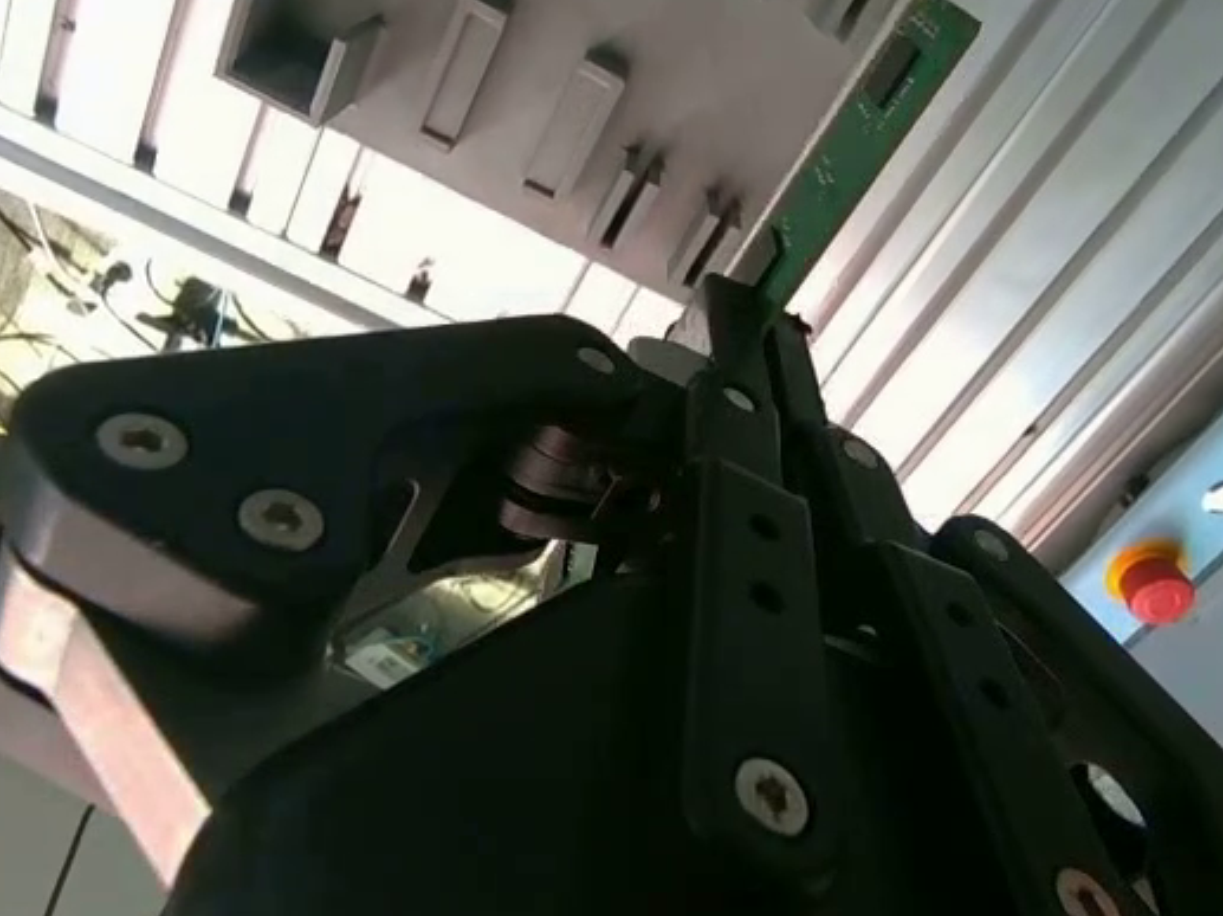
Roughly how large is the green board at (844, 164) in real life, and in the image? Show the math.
Actual span ≈ 5.7 cm
Edges: (761, 287), (953, 6)
Span in the image = √((953 - 761)² + (287 - 6)²) = 340 px
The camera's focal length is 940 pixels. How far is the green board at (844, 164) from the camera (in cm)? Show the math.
Distance = focal length · actual span / span in the image = 940 · 5.7 / 340 = 15.8 cm
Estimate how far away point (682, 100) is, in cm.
35.6
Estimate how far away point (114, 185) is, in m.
0.38
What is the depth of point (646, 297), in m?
0.41
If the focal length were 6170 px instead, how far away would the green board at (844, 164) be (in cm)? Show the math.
Distance = focal length · actual span / span in the image = 6170 · 5.7 / 340 = 103.4 cm
